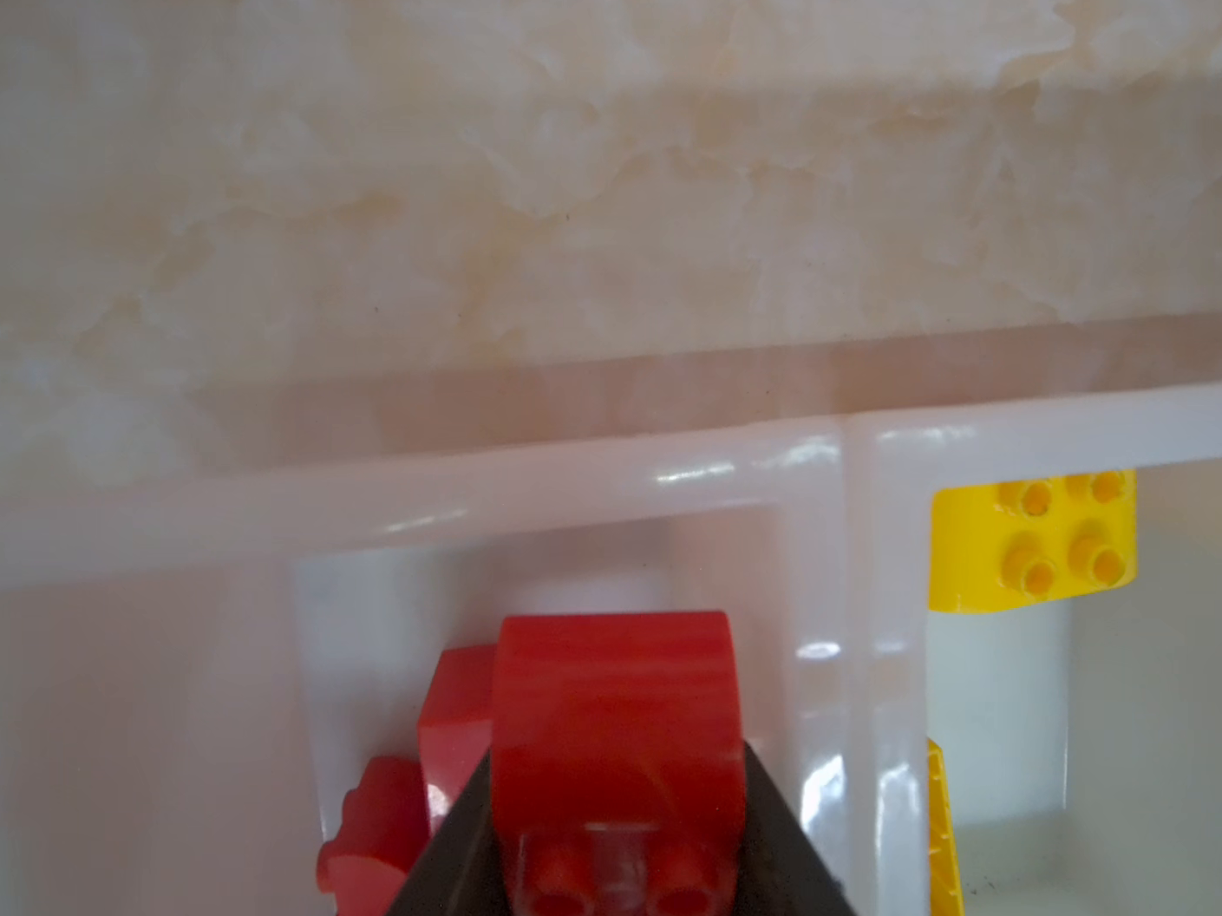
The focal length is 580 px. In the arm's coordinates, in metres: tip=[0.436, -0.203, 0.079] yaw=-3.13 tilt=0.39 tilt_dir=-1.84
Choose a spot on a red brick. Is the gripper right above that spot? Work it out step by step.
Red brick: at (616, 690)
Going straight down, the gripper lands at: (616, 771)
Offset right in the picture ≈ -0.003 m
Offset up in the picture ≈ 0.022 m
Picture right, in the arm's axes = (cos(yaw), sin(yaw)) = (cos(-3.13), sin(-3.13)) = (-1.000, -0.012)
Picture up, in the arm's axes = (-sin(yaw), cos(yaw)) = (0.012, -1.000)
Move = offset right × picture right + offset up × picture up = -0.003 × (-1.000, -0.012) + 0.022 × (0.012, -1.000) = (0.003, -0.022) m
Target = tip + move = (0.436, -0.203) + (0.003, -0.022) = (0.439, -0.225) m
Distance to move = √(0.003² + (-0.022)²) = 0.022 m
Lined up (within 0.02 m)? 0.022 ≥ 0.02, so no
